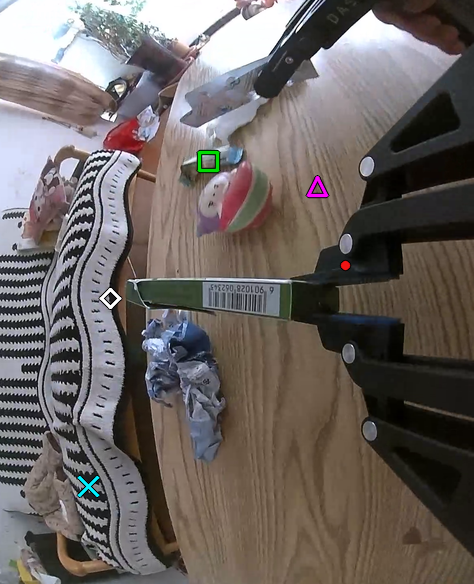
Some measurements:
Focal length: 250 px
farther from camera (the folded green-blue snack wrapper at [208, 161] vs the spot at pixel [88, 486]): The spot at pixel [88, 486]
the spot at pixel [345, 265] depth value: 8.1 cm
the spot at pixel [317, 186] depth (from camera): 17.2 cm
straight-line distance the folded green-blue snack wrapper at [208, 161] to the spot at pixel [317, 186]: 13.1 cm
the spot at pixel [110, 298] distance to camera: 70.6 cm
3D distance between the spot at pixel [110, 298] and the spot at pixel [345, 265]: 76.0 cm
